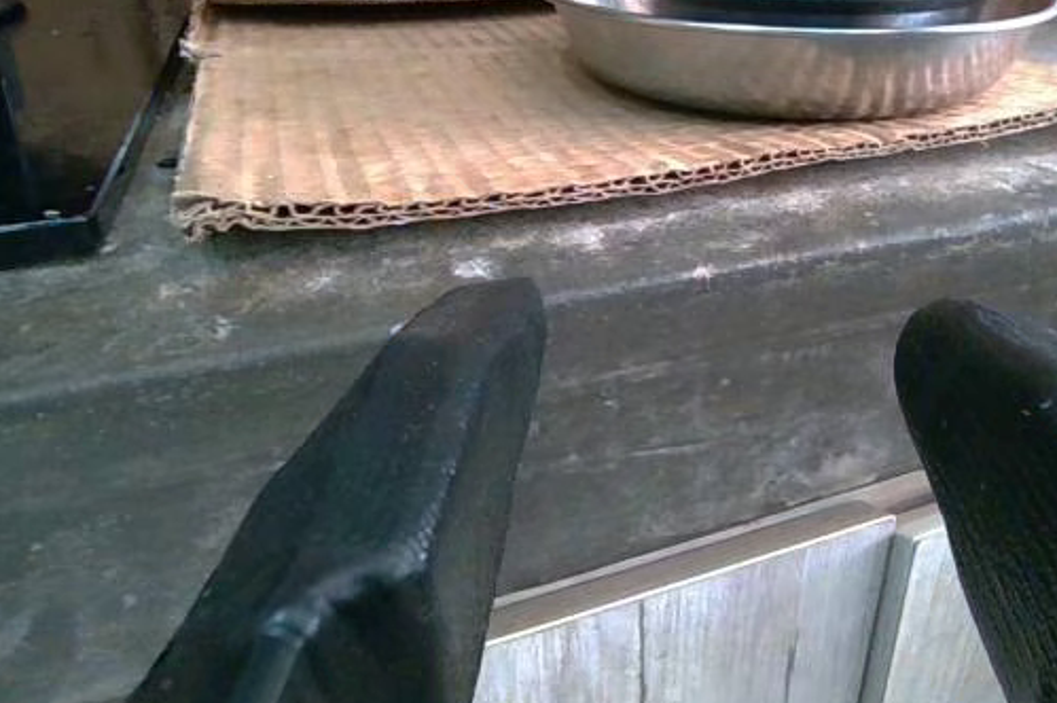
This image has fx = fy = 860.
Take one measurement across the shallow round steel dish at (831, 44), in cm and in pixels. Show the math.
Physical span ~ 12.8 cm
Opposite edges: (568, 33), (1019, 52)
Span in pixels = sqrt((1019 - 568)**2 + (52 - 33)**2) = 451 px
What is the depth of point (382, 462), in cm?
6.4
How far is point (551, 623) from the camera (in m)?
0.20
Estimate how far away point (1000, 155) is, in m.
0.23
